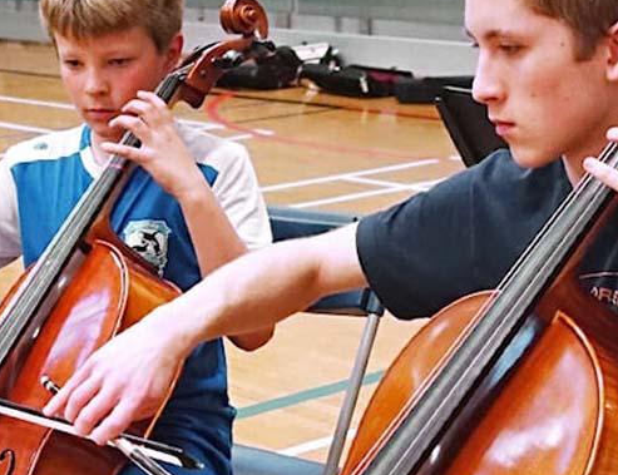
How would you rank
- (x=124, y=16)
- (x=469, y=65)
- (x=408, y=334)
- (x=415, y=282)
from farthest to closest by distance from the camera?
(x=469, y=65)
(x=408, y=334)
(x=124, y=16)
(x=415, y=282)

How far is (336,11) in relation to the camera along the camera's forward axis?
1053 centimetres

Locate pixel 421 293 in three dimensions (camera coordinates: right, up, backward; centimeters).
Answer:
(13, -7, -175)

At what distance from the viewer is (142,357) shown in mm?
1620

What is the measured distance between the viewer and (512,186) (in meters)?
1.68

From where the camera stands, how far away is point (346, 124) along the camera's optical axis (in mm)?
8583

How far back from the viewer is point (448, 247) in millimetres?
1713

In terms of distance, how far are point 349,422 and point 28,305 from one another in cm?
83

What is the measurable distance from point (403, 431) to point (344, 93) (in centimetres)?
819

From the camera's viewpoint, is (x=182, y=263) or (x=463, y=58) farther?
(x=463, y=58)

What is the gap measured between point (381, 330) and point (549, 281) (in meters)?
3.14

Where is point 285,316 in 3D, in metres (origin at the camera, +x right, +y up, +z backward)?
(-0.03, -0.09, -1.81)

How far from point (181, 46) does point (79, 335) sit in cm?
55

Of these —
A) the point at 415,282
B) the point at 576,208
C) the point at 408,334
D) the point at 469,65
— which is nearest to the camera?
the point at 576,208

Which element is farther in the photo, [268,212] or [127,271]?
[268,212]

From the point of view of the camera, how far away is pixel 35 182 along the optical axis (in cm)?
235

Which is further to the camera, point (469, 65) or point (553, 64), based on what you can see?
point (469, 65)

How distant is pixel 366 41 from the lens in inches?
391

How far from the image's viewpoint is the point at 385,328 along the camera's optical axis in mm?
4590

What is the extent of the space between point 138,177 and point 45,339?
35 cm

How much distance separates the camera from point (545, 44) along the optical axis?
4.92 ft

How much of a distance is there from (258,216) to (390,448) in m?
0.80

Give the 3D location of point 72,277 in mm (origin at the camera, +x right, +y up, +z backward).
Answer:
(-327, -55, -2099)
